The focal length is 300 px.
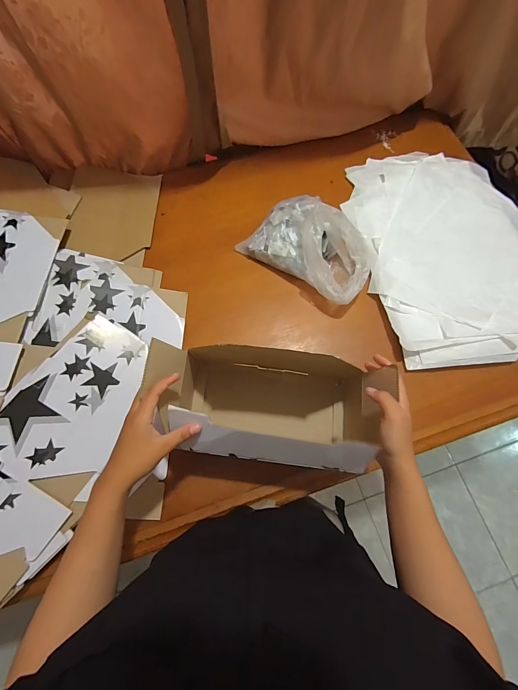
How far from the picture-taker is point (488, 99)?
80.5 centimetres

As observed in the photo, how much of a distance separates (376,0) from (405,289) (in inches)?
19.30

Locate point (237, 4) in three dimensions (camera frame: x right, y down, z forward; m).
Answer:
(-0.037, -0.592, 0.527)

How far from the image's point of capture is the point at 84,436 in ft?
1.669

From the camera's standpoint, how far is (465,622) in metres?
0.295

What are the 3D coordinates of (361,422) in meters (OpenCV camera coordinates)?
(0.177, 0.135, 0.525)

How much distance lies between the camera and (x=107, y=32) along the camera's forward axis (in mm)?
476

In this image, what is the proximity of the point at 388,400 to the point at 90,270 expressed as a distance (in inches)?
23.18

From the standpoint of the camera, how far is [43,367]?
514mm

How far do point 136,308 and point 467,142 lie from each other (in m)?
1.046

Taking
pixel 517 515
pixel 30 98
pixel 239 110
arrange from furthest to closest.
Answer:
pixel 517 515, pixel 239 110, pixel 30 98

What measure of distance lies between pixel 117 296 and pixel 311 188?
1.692 feet

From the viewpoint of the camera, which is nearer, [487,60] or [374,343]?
[374,343]

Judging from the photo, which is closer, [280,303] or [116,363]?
[116,363]

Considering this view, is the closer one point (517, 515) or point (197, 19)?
point (197, 19)

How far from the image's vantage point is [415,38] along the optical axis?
576mm

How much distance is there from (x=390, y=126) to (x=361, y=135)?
3.23 inches

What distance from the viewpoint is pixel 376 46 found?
575mm

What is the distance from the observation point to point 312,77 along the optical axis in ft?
2.096

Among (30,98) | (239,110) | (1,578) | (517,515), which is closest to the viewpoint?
(1,578)

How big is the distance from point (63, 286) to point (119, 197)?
0.265 metres

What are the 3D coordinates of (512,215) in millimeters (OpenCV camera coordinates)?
(579, -297, 693)

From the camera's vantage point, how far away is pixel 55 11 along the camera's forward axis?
427mm
